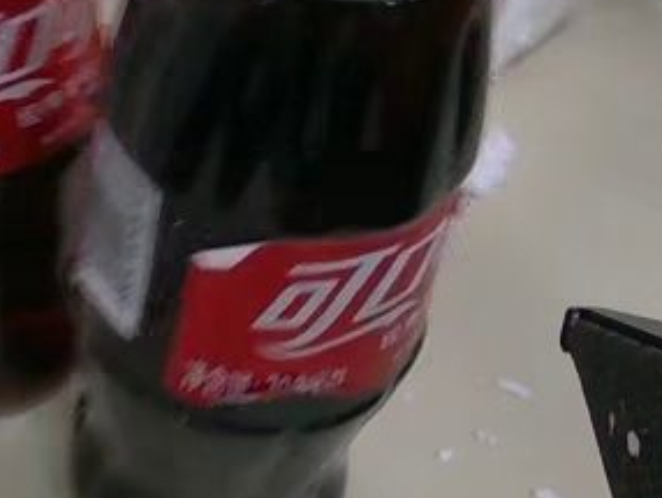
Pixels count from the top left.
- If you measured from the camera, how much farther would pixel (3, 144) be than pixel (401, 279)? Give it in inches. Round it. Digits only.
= 1
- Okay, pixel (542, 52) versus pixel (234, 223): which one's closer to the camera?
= pixel (234, 223)
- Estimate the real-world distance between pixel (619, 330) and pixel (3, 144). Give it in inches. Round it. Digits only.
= 4
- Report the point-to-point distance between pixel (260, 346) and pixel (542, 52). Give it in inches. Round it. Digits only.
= 10
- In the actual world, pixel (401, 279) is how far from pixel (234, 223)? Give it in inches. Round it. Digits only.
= 1
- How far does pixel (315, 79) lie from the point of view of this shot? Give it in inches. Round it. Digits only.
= 4
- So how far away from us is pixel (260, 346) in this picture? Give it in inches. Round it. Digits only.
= 5
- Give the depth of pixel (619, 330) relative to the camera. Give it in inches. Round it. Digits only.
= 4
